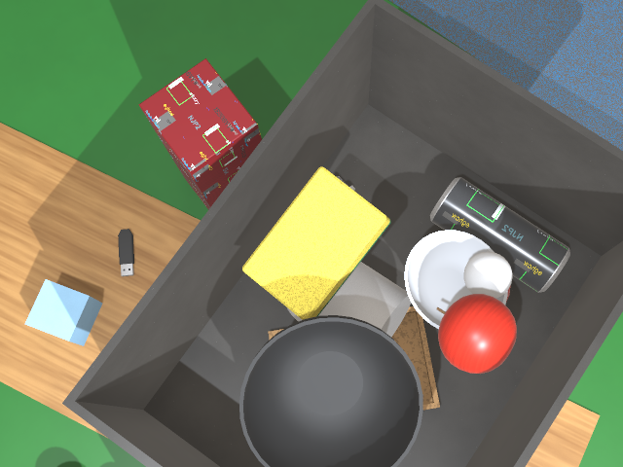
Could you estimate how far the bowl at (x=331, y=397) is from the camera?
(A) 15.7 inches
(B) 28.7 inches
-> (B)
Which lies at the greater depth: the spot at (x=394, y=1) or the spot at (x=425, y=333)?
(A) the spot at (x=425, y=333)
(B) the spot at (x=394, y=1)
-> (B)
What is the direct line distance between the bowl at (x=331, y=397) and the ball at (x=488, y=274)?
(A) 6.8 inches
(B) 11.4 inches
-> (A)
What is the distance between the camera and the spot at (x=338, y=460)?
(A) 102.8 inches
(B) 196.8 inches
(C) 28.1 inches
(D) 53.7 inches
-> (C)
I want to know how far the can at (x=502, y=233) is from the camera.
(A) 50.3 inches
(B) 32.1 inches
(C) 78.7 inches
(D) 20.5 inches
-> (B)
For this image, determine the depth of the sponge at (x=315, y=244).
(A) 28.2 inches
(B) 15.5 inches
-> (A)
